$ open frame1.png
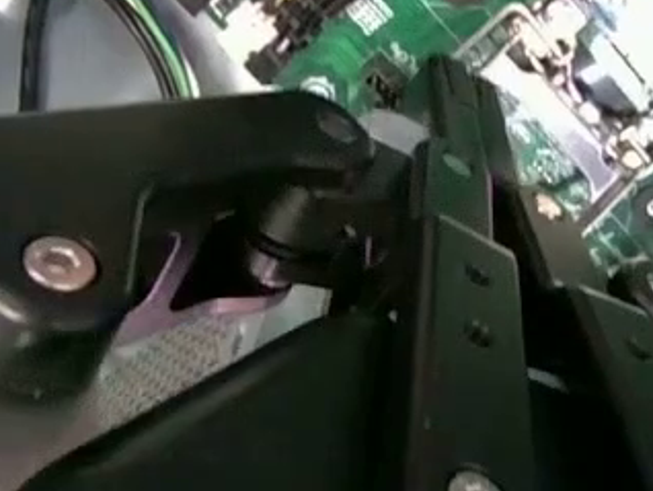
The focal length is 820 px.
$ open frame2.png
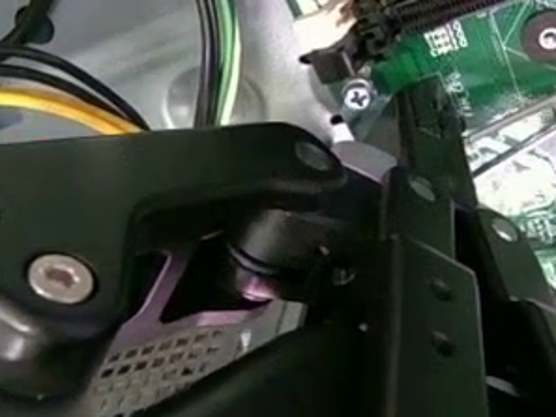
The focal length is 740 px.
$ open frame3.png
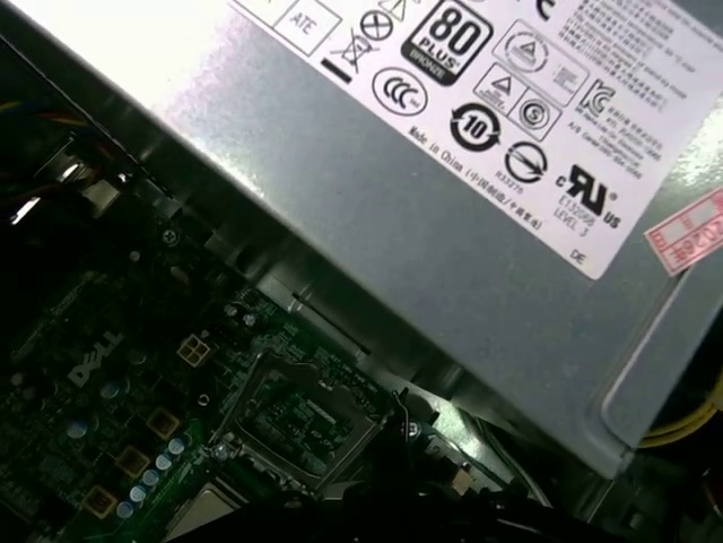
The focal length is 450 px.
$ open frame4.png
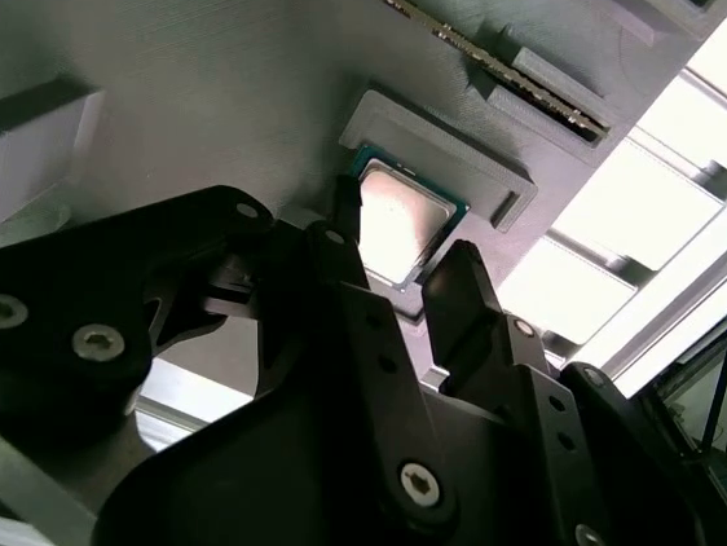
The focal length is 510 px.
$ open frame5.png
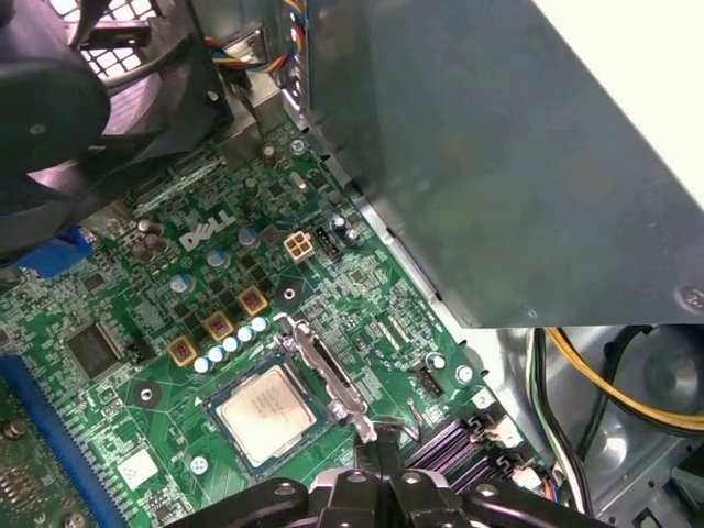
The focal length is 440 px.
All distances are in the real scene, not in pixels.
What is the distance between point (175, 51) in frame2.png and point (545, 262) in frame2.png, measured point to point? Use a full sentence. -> The real-world distance between point (175, 51) in frame2.png and point (545, 262) in frame2.png is approximately 0.108 m.
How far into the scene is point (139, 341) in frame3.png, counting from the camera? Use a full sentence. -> Seen from the camera, point (139, 341) in frame3.png lies at a depth of 0.188 m.
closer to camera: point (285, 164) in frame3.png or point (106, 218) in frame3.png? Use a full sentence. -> Comparing how far point (285, 164) in frame3.png and point (106, 218) in frame3.png are from the camera, the nearer is point (285, 164) in frame3.png.
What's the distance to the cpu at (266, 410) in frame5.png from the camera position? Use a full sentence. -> Looking through the camera, the cpu at (266, 410) in frame5.png is about 0.186 m away.
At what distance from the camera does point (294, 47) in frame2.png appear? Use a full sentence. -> The distance from the camera to point (294, 47) in frame2.png is 0.176 m.
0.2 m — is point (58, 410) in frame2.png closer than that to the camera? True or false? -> true
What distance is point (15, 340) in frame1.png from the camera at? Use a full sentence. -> In camera coordinates, point (15, 340) in frame1.png has a depth of 0.077 m.
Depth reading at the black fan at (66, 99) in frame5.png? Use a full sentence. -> The camera depth at the black fan at (66, 99) in frame5.png is 0.102 m.
